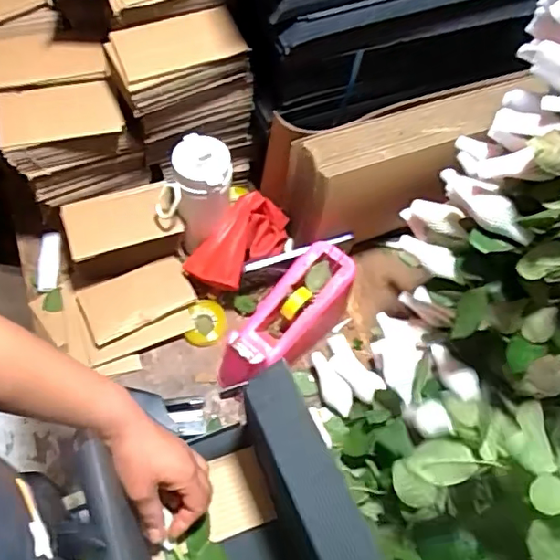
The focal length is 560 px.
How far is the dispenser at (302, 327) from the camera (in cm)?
69.4
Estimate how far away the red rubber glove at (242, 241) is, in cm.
74.2
